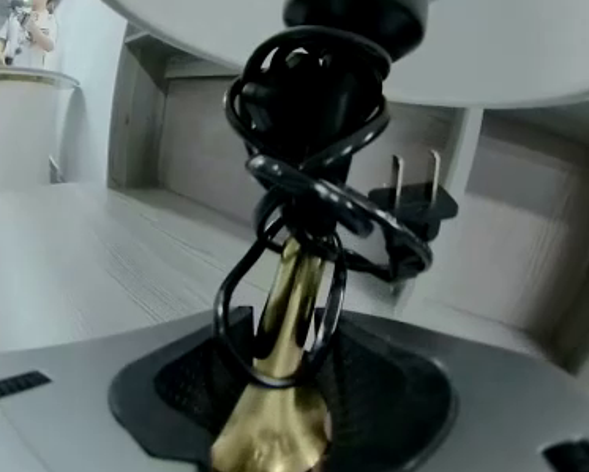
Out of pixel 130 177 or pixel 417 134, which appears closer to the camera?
pixel 417 134

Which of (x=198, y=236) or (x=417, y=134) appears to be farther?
(x=198, y=236)

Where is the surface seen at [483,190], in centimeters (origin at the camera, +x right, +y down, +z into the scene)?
(24.0, -4.9, 25.5)

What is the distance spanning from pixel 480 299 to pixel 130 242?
486 millimetres

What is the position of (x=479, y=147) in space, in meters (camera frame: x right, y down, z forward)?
(0.233, -0.101, 0.244)

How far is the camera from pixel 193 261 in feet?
0.954

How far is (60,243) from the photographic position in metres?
0.231

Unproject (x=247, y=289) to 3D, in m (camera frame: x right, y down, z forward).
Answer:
(-0.052, 0.061, 0.266)

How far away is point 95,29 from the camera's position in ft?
2.336

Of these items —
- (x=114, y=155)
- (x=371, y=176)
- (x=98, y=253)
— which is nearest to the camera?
(x=98, y=253)

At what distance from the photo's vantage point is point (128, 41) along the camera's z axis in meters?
0.314

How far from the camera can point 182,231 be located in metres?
0.357

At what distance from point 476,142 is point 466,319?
0.244 meters

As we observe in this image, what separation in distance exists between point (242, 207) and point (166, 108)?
330 millimetres

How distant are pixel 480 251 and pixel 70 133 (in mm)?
1898

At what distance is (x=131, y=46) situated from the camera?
33.4cm

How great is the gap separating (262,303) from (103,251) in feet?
0.686

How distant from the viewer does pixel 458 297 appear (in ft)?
0.986

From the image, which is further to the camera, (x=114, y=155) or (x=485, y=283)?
(x=114, y=155)

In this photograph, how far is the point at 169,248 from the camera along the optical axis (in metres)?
0.303

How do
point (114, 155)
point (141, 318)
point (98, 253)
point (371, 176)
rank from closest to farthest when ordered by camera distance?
1. point (141, 318)
2. point (98, 253)
3. point (371, 176)
4. point (114, 155)

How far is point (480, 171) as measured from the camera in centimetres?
25.1

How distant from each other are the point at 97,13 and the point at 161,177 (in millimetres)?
1280
